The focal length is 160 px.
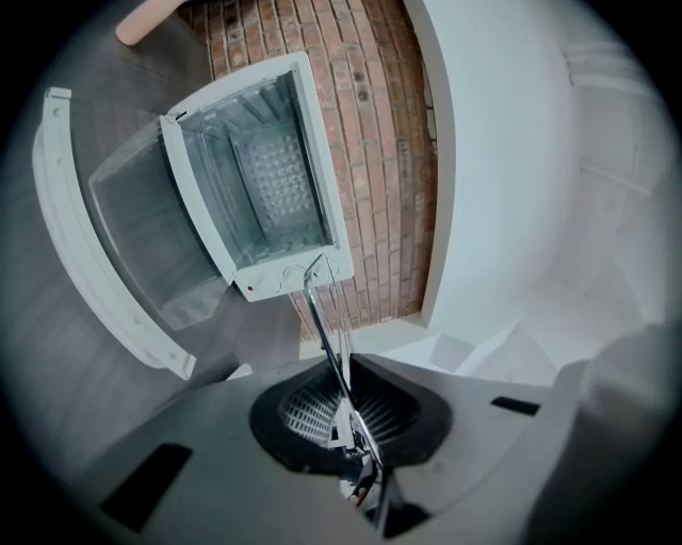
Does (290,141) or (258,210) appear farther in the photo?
(258,210)

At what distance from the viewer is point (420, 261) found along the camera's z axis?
0.735 metres

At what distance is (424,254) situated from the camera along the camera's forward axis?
0.718 metres

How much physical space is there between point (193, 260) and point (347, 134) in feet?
1.738

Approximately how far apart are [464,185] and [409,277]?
480mm

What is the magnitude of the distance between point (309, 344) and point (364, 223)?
29.49 inches

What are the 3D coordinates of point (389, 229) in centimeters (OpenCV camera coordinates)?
(18.8, -18.1, 61.9)

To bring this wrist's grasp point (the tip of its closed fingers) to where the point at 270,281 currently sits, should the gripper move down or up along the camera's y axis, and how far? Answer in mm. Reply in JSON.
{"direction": "up", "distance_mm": 39}

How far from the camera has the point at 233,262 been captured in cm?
29.9

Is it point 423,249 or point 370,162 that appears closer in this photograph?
point 370,162

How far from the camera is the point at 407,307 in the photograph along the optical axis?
0.912 metres

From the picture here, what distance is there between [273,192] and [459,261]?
0.754 meters

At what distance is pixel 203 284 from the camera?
23.4 centimetres

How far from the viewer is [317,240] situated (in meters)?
0.340

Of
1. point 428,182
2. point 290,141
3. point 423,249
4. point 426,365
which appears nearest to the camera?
point 290,141

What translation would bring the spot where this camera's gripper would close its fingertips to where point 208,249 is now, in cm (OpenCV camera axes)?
(-23.8, -9.6, 11.9)

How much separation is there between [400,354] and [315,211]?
2.816ft

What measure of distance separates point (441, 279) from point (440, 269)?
0.147 ft

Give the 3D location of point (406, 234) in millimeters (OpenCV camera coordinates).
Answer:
(269, -168, 643)

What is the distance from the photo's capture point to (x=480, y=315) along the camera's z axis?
2.636 feet

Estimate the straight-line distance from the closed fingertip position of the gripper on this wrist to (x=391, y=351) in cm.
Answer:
81.7

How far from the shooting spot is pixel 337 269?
323mm

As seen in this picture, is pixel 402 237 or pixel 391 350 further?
pixel 391 350

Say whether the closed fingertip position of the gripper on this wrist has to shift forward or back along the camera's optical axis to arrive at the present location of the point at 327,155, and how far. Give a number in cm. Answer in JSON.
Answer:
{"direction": "forward", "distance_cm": 10.1}

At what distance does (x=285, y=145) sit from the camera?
0.368 m

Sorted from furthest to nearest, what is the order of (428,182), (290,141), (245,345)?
1. (428,182)
2. (290,141)
3. (245,345)

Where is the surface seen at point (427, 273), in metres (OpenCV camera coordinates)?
(0.446, -0.007, 0.786)
